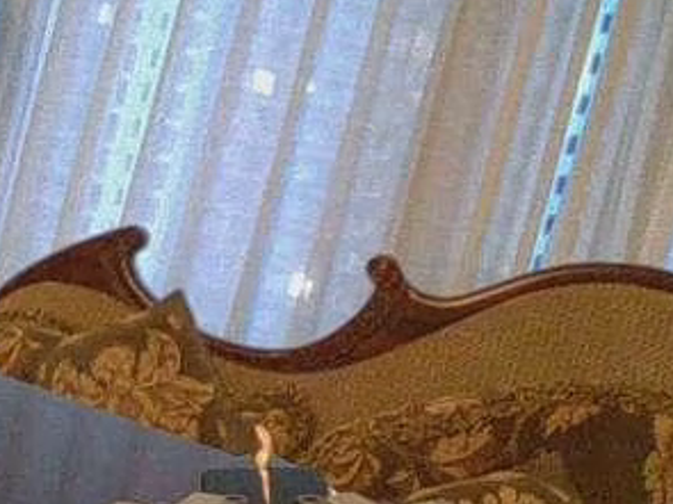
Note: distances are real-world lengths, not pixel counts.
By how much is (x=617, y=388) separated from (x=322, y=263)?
1.087 metres

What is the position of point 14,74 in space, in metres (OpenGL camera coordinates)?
(-0.975, 0.543, -2.620)

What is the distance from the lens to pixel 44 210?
2.582 m

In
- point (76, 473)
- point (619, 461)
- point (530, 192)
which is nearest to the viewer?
point (76, 473)

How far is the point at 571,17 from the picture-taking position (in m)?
2.372

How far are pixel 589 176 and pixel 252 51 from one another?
3.141 feet

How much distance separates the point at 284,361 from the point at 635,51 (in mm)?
1236

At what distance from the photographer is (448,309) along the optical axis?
180.3 centimetres

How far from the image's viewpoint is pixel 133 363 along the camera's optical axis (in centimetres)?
153.7

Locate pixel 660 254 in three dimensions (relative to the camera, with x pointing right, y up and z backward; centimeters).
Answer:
(79.4, -0.8, -232.9)

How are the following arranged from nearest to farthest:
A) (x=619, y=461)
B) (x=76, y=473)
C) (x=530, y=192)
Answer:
(x=76, y=473) < (x=619, y=461) < (x=530, y=192)

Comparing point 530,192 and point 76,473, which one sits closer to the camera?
point 76,473

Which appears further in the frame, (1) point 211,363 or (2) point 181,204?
(2) point 181,204

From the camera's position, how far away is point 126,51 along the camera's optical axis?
2561mm

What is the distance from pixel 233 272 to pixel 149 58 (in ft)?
2.203

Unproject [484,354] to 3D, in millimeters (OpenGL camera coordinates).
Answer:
(271, -193, -1706)

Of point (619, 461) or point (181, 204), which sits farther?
point (181, 204)

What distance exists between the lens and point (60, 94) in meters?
2.589

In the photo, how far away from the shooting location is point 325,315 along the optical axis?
244.3cm

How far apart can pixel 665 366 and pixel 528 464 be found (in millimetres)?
342

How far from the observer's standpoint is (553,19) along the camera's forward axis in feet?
7.802

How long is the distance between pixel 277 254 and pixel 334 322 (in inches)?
9.65

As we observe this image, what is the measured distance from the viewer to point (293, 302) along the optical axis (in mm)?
2462
